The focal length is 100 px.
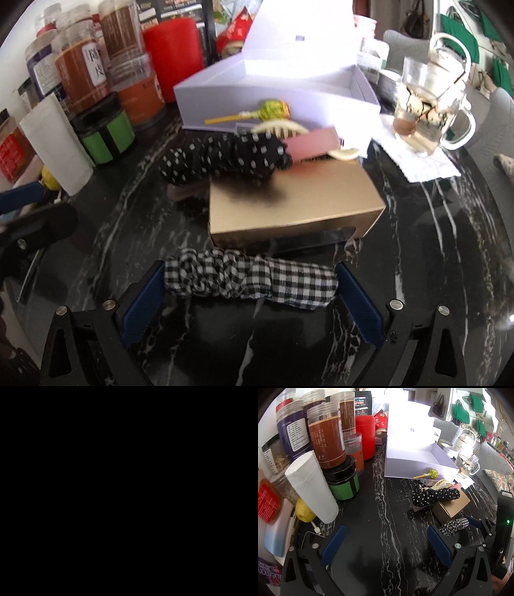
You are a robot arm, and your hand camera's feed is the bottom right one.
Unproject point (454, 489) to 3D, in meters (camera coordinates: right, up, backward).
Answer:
(0.134, 0.013, -0.156)

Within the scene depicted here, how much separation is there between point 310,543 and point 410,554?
7.45 inches

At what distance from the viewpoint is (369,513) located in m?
0.19

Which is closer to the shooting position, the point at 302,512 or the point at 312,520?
the point at 302,512

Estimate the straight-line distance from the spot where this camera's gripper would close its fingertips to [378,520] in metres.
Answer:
0.06

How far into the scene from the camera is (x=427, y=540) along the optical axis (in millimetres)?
159

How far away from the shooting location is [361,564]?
0.13m

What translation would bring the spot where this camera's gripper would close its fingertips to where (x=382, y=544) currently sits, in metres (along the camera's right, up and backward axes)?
(-0.005, -0.048, -0.023)

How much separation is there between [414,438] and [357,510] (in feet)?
1.22

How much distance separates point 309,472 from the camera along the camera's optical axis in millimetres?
92

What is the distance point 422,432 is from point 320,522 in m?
0.50

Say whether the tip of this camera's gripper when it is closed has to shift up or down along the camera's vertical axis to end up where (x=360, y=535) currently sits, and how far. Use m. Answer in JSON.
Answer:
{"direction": "down", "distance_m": 0.035}

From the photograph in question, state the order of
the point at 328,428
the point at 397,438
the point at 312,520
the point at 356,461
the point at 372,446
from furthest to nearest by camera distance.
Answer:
the point at 397,438 → the point at 372,446 → the point at 356,461 → the point at 312,520 → the point at 328,428

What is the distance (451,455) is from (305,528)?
1.972 ft

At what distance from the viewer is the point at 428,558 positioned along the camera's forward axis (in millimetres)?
136

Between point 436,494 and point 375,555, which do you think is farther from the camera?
point 436,494

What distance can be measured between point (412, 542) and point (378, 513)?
8.5 cm

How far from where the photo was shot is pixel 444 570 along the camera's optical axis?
0.12m

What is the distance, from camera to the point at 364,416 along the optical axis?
0.21 metres

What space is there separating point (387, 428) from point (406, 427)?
8.6 cm

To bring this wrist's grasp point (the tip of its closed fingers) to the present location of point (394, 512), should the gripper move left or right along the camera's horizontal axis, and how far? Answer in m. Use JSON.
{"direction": "right", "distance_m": 0.019}

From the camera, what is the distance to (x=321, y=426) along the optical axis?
92 millimetres

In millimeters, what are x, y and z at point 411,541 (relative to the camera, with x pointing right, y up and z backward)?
(47, -80, -158)

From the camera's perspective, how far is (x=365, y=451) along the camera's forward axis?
11.07 inches

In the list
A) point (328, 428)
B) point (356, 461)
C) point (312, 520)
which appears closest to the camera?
point (328, 428)

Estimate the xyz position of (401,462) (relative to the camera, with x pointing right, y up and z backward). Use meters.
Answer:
(0.038, 0.081, -0.226)

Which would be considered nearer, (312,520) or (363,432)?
(312,520)
